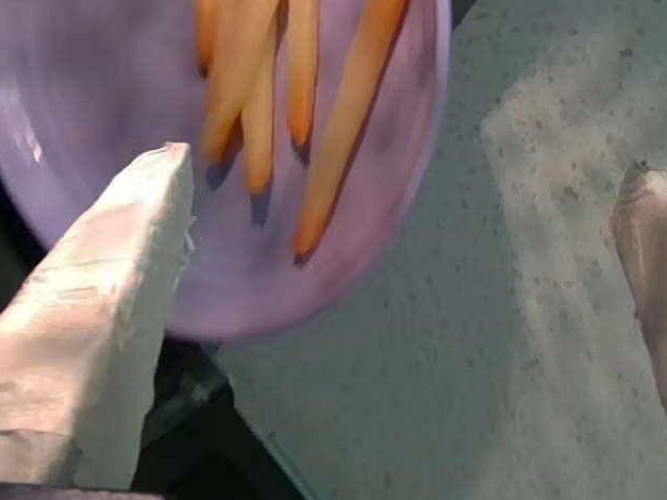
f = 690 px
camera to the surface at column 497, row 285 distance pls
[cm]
27.5 centimetres
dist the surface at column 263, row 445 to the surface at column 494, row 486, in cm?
11.9 centimetres
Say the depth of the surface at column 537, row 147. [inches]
9.9 inches
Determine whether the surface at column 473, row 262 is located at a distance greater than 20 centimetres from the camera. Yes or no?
yes
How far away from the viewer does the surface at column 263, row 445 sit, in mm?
356 millimetres
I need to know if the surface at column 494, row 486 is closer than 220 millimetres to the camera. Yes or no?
no
